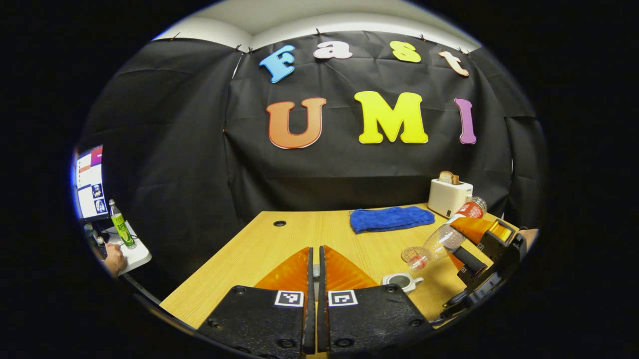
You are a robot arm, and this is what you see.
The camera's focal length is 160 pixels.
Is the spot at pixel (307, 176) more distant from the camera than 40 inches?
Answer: No
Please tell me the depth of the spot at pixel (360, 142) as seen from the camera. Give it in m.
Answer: 0.67 meters
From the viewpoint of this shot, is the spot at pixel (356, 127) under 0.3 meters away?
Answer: No
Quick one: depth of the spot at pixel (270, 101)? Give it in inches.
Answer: 28 inches
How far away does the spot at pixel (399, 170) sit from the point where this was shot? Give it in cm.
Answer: 65 centimeters
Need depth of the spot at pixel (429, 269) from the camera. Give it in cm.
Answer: 25 centimeters
